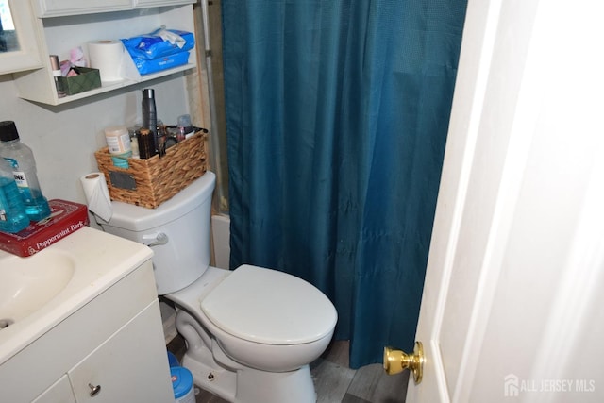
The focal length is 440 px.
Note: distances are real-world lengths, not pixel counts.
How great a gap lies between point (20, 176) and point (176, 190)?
0.48 meters

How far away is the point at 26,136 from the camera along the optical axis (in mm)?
1222

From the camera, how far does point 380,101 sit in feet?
4.66

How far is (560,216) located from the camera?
14.1 inches

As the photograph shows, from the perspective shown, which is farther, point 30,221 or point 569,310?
point 30,221

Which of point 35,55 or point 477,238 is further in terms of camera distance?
point 35,55

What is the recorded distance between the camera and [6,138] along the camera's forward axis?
1.07 metres

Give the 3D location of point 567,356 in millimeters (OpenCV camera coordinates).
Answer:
(216, 126, 361)

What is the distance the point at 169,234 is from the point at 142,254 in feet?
1.15

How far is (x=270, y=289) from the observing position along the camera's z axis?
60.6 inches

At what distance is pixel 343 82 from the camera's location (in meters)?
1.45

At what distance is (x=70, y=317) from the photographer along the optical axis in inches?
38.0

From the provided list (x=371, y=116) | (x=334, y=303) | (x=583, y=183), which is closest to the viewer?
(x=583, y=183)

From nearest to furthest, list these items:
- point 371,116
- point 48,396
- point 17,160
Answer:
point 48,396 < point 17,160 < point 371,116

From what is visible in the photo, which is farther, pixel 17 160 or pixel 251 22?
pixel 251 22

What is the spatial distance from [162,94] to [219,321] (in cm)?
85

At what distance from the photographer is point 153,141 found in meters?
1.40

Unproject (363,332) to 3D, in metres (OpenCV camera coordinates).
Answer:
(0.24, 0.52, 1.76)

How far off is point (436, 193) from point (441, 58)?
1.41 ft

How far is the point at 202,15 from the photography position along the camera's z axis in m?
1.61

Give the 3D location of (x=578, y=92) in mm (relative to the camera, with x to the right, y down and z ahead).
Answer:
(210, -82, 336)

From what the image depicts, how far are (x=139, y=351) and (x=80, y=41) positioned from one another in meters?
0.91

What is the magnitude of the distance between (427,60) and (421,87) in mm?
80
